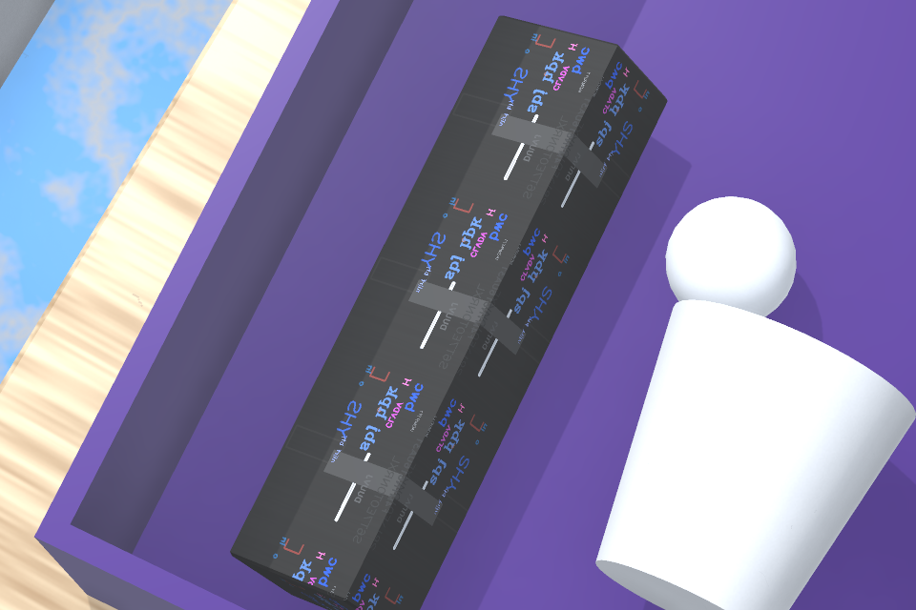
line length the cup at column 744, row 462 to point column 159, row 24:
0.936 metres
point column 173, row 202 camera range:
0.994 metres
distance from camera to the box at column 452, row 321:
0.931 metres
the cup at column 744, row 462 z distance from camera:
0.898 metres
